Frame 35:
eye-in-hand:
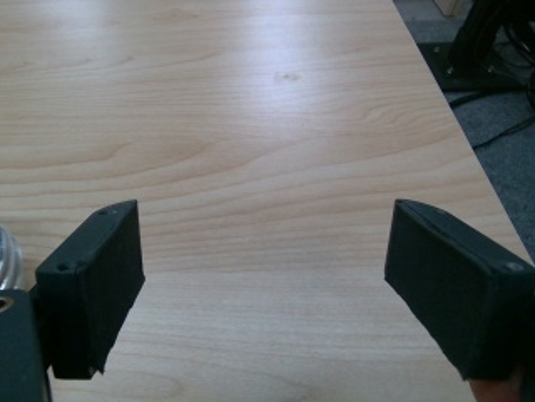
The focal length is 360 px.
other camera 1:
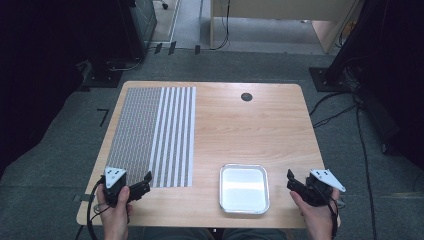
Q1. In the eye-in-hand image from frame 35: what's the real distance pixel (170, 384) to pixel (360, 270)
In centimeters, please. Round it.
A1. 9 cm

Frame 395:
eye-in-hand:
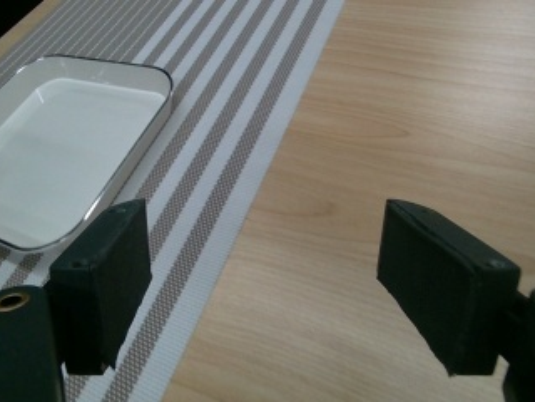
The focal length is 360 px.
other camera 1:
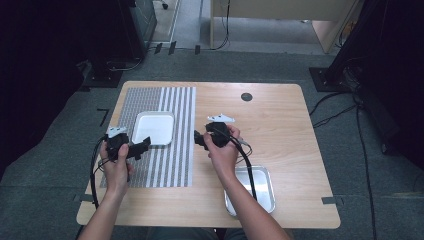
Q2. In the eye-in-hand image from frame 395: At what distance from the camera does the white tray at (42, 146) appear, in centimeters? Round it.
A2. 25 cm

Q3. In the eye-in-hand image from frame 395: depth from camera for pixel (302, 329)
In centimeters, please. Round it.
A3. 16 cm

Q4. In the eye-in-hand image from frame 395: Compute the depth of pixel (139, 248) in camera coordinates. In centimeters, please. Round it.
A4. 9 cm

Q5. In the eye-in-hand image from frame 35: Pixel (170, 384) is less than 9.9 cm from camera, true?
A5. no

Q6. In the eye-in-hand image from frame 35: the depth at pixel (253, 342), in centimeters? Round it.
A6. 14 cm

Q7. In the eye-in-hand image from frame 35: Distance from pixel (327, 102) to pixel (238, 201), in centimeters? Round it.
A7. 9 cm

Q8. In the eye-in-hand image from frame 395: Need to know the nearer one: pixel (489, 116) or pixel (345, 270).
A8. pixel (345, 270)

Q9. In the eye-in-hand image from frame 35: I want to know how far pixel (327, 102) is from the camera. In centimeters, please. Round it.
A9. 23 cm

